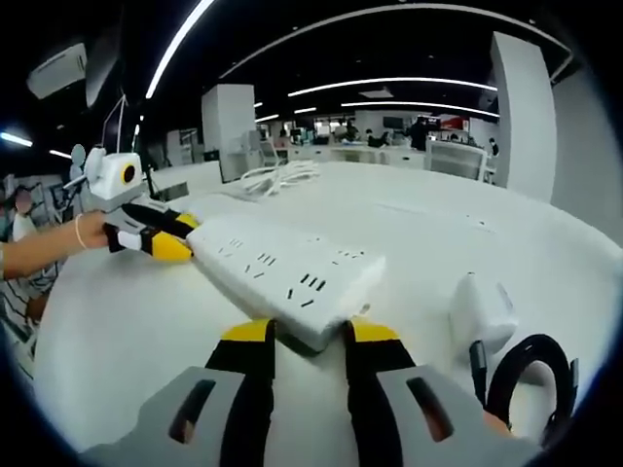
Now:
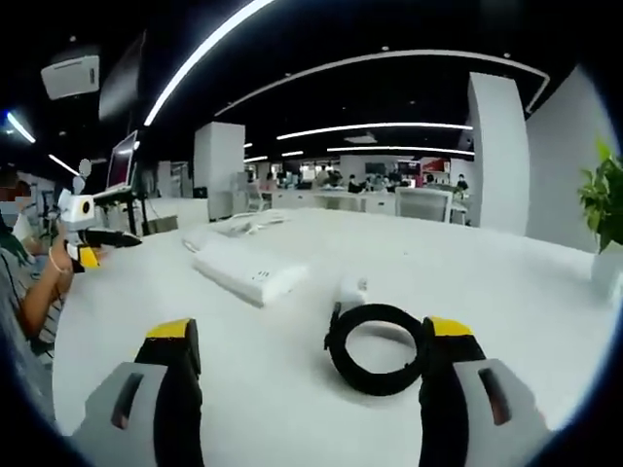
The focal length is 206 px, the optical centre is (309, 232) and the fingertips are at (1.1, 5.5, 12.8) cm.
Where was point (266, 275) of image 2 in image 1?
[322, 285]
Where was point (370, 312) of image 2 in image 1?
[533, 353]
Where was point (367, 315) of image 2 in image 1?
[530, 358]
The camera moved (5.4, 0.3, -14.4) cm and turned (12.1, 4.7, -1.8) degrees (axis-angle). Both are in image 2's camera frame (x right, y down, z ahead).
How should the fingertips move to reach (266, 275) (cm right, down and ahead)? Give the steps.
Same point in image 1: (322, 285)
Lens distortion: small
With the camera's turn undone = (322, 285) rotated by (-12.1, -4.7, 1.8) degrees = (303, 335)
Disparity in y = 335 - 275 = 60 px
Pixels from centre = 335 - 232 = 103 px
Depth = (focal length * move down - pixels from centre * move ahead) / disparity = (206 * 0.3 - 103 * (-14.4)) / 60 = (61.8 - (-1483.2)) / 60 = 1545 / 60 = 25.8 cm
Right of the camera ≈ -5.6 cm
Down from the camera ≈ 5.6 cm
From the fingertips = (right, down, depth) - fingertips = (-5.6, 5.6, 25.8) - (1.1, 5.5, 12.8) = (-6.7, 0.1, 13.0) cm
If I closed now, would that point be between the fingertips? no
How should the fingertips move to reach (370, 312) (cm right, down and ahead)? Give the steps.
Same point in image 1: (533, 353)
Lens distortion: too large to triangulate
Depth ≈ 18.2 cm
Right of the camera ≈ 5.8 cm
Down from the camera ≈ 7.7 cm
From the fingertips = (right, down, depth) - fingertips = (5.8, 7.7, 18.2) - (1.1, 5.5, 12.8) = (4.7, 2.2, 5.4) cm
If I closed now, would that point be between the fingertips? no
